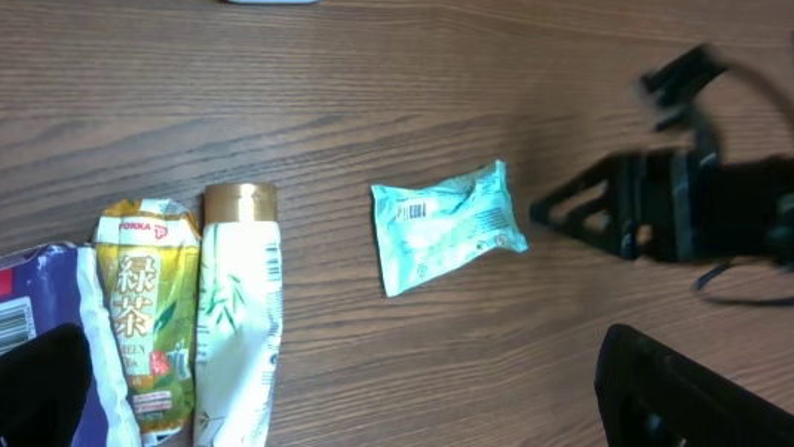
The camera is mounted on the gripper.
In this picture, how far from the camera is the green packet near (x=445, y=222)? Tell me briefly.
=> Looking through the camera, the green packet near (x=445, y=222) is about 0.401 m away.
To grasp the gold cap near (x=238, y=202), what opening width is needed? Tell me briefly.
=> A gripper closing on the gold cap near (x=238, y=202) needs an opening of about 0.024 m.
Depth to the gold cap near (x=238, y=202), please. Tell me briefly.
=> The distance from the camera to the gold cap near (x=238, y=202) is 0.304 m.
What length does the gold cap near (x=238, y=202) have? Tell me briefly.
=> The overall length of the gold cap near (x=238, y=202) works out to 0.047 m.
